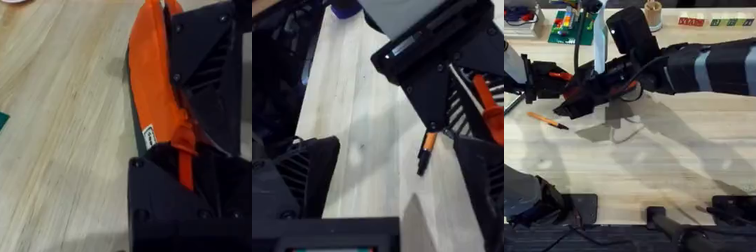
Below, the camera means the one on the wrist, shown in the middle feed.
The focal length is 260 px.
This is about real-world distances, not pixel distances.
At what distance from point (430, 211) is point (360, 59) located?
1.095 feet

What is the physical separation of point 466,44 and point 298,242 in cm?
16.5

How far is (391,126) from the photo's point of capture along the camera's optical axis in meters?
0.39

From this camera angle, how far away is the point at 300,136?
0.47 m

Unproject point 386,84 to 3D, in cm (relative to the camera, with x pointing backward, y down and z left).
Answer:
(-43.9, -7.2, -1.4)

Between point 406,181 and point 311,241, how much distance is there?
0.24 metres

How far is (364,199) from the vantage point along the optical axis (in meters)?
0.35

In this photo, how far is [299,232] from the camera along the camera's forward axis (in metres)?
0.10

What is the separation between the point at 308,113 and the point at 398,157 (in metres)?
0.24

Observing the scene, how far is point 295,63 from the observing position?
187.1 cm

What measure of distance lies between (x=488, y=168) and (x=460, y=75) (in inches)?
3.25

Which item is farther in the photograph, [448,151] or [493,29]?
[448,151]

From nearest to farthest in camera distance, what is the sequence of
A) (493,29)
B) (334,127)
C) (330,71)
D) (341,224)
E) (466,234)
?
(341,224) → (493,29) → (466,234) → (334,127) → (330,71)

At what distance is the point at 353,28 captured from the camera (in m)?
0.59

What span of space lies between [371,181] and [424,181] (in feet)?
0.26

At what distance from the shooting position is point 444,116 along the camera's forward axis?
0.19 m

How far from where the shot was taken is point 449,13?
7.01 inches

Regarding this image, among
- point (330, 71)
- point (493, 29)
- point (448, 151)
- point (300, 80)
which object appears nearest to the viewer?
point (493, 29)

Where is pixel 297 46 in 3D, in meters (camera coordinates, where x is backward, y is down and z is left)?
(-2.578, -0.794, 0.795)

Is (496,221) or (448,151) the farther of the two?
(448,151)

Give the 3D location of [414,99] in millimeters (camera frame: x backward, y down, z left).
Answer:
(-198, -21, -29)

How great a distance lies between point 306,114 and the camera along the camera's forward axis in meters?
0.52

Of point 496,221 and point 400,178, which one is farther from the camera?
point 400,178
